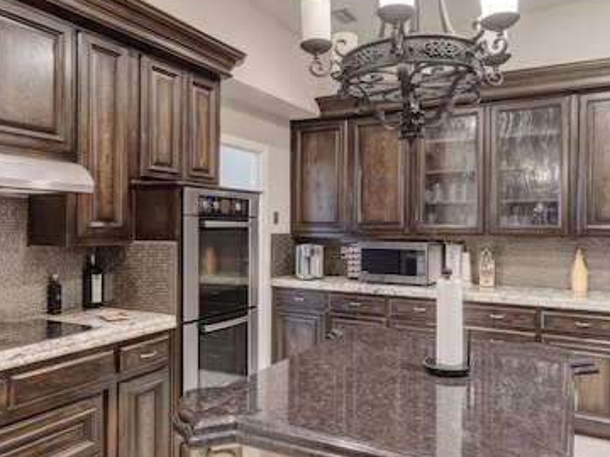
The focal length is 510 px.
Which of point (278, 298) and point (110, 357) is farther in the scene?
point (278, 298)

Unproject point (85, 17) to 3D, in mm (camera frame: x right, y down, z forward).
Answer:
(-1068, -1028, 2520)

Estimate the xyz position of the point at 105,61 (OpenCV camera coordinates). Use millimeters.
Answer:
(-1041, -874, 2705)

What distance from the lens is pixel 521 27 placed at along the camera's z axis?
3.98 metres

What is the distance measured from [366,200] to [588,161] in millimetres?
1715

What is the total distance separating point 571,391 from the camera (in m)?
1.60

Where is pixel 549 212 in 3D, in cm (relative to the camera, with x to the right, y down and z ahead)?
(180, -12, 371)

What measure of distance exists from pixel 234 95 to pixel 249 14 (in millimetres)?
600

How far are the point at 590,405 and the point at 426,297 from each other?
1.28m

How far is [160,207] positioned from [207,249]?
0.36 m

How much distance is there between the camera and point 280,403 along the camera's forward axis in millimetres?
1443

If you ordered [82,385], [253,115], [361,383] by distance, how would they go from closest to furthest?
[361,383] < [82,385] < [253,115]

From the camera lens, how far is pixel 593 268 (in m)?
3.84

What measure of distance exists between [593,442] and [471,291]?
1239 millimetres

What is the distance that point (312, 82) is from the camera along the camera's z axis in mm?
4564

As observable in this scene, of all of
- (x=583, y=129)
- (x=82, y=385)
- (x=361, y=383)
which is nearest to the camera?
(x=361, y=383)

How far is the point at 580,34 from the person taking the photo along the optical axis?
3762mm

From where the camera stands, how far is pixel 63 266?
2904 millimetres

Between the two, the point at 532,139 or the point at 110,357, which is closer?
the point at 110,357

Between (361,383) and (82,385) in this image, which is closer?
(361,383)

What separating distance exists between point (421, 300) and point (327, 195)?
1.30 metres

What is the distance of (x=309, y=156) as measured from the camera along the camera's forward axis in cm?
469

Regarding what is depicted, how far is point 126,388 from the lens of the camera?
98.9 inches
